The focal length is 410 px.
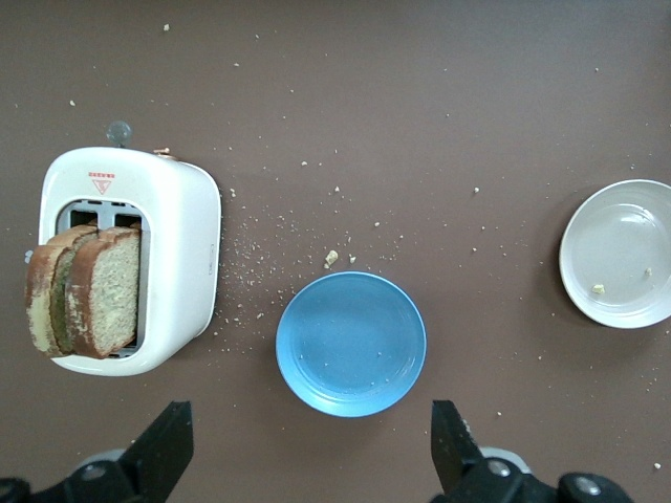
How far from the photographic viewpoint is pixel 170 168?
39.5 cm

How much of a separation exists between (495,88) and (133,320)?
50.9 cm

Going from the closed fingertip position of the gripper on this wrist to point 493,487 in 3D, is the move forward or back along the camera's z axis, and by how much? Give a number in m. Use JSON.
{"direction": "back", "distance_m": 0.069}

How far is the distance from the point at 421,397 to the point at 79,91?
610 mm

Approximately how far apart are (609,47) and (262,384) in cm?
64.2

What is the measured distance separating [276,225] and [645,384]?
564 millimetres

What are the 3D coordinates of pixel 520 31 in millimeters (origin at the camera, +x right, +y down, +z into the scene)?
(234, -289, 520)

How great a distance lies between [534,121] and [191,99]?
0.448 metres

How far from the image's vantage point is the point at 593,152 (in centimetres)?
53.7

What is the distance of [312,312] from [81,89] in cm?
41.5

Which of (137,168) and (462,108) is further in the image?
(462,108)

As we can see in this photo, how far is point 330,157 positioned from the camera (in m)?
0.532

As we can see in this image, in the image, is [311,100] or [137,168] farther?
[311,100]

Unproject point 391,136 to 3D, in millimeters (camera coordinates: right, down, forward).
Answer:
(68, -156, 531)

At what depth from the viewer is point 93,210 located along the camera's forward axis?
0.379m

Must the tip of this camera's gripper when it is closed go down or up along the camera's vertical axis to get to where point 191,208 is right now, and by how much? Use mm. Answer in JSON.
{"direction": "up", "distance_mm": 112}

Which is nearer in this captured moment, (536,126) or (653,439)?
(536,126)

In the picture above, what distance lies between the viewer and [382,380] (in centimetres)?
55.8

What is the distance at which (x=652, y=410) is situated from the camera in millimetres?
576

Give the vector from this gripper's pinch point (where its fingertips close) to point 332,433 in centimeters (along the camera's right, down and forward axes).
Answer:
(0.1, 18.8, 40.7)

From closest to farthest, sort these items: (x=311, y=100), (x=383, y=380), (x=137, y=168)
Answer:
(x=137, y=168) → (x=311, y=100) → (x=383, y=380)

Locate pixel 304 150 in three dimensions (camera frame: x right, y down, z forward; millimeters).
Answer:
(-45, -138, 530)

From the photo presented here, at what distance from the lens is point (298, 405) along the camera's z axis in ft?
1.857

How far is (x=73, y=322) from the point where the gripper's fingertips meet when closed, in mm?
255

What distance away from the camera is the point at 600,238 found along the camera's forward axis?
541 mm

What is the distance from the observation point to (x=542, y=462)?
22.89 inches

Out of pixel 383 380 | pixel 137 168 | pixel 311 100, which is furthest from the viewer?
pixel 383 380
